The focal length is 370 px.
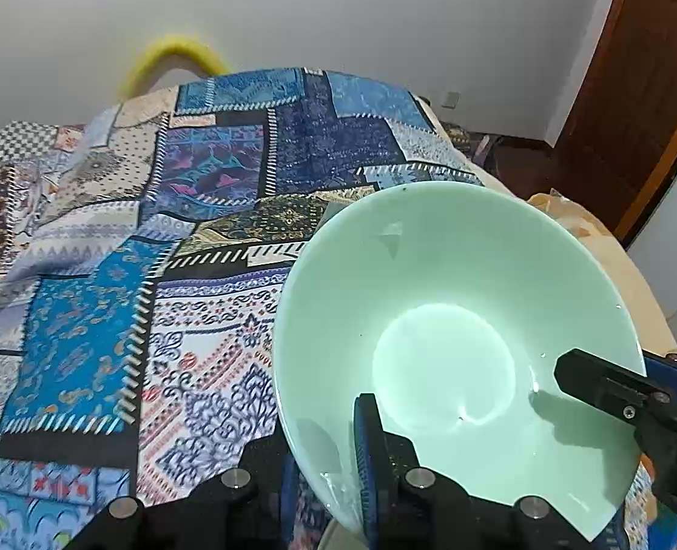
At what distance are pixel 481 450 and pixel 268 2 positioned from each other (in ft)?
4.903

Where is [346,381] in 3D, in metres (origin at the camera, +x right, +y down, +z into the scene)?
(0.003, 0.038, 0.131)

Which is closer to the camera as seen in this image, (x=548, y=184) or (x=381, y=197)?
(x=381, y=197)

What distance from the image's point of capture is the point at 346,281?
0.436 ft

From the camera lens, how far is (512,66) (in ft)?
5.306

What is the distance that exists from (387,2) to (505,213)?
1.549 meters

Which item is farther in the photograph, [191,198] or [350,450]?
[191,198]

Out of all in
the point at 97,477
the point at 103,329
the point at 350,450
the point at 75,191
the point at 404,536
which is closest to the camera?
the point at 404,536

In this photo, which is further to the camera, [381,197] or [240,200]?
[240,200]

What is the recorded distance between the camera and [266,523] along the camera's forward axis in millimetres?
65

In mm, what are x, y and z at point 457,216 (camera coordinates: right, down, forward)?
(50, -25, 150)

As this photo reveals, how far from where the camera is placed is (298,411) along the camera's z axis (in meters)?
0.095

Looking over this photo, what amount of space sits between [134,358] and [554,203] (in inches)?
20.97

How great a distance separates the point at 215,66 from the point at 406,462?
58.68 inches

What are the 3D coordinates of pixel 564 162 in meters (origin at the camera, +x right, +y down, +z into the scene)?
(1.411, -0.743, 1.963)

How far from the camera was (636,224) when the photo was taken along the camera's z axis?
3.459ft

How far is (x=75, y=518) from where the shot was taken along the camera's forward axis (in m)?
0.170

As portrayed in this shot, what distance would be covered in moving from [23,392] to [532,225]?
1.327 ft

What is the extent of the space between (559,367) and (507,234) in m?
0.061

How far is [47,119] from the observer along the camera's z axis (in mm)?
1039

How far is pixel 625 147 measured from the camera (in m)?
1.503

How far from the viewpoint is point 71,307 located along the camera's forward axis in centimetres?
30.2

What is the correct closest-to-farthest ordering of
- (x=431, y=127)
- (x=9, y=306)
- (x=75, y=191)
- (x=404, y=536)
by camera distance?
(x=404, y=536) < (x=9, y=306) < (x=75, y=191) < (x=431, y=127)
